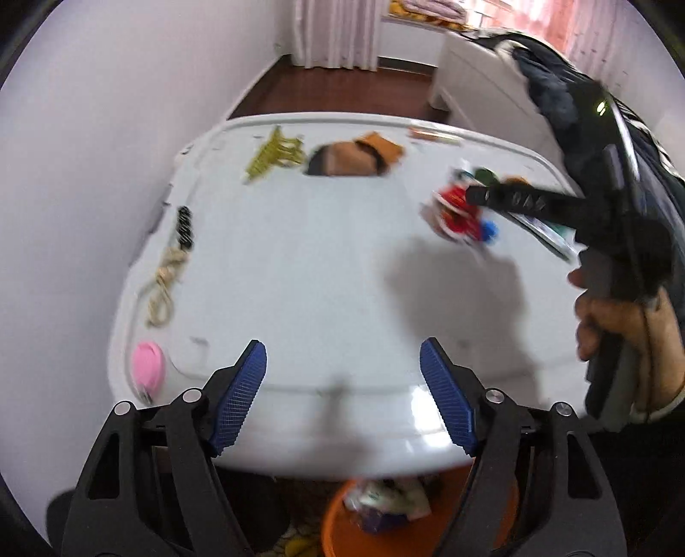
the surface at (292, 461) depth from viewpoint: 6.0 in.
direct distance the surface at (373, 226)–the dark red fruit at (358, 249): Not in the image.
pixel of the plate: Not visible.
